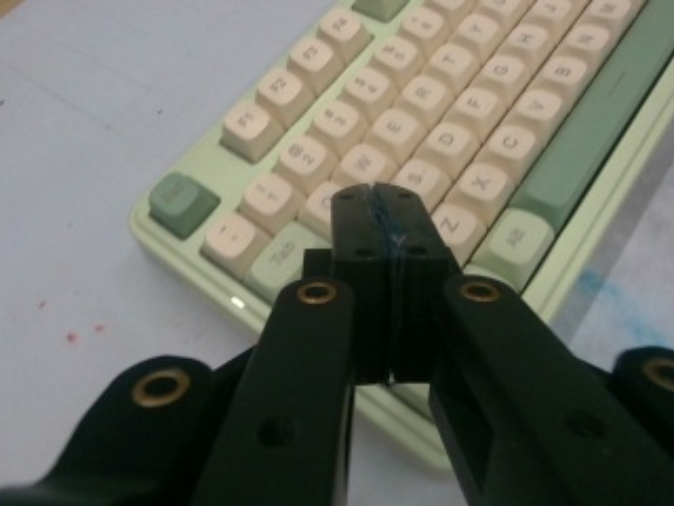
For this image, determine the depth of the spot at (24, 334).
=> 18.9 centimeters
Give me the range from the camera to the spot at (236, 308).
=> 14.9 centimeters
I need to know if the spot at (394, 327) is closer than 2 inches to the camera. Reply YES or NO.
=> NO
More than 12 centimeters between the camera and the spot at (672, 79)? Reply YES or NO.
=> YES
